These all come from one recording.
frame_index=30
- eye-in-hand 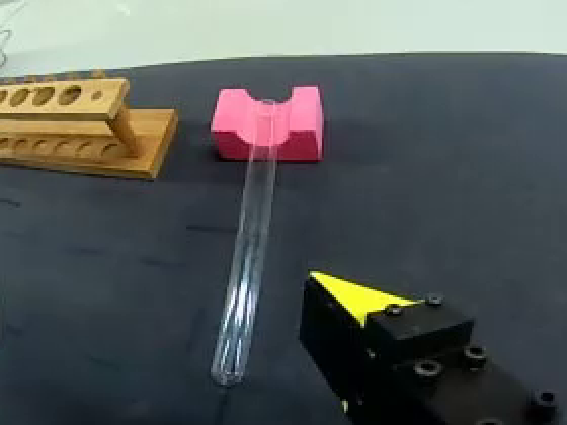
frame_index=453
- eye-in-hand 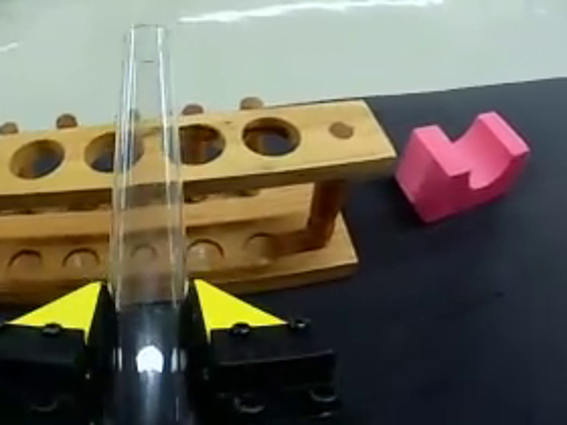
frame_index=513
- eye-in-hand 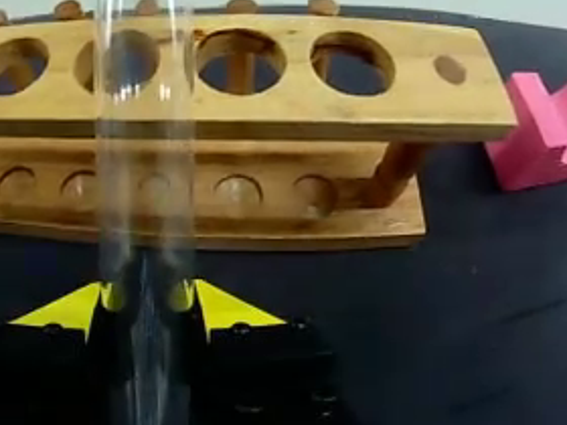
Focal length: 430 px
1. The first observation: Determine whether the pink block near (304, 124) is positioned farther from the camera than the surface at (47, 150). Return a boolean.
false
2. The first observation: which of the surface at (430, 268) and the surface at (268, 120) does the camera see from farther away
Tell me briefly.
The surface at (268, 120), I'd say.
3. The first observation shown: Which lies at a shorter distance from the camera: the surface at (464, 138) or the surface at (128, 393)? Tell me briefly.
The surface at (128, 393), it seems.
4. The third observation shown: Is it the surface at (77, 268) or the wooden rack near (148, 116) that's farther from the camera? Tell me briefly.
The surface at (77, 268), by depth.
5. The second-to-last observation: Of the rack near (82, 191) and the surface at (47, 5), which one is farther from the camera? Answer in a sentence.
It's the surface at (47, 5).
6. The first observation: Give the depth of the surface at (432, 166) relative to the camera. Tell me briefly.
Approximately 30.6cm.
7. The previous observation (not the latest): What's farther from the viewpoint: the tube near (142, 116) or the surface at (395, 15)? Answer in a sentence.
The more distant is the surface at (395, 15).
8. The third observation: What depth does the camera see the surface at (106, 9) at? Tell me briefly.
7.9cm from the camera.
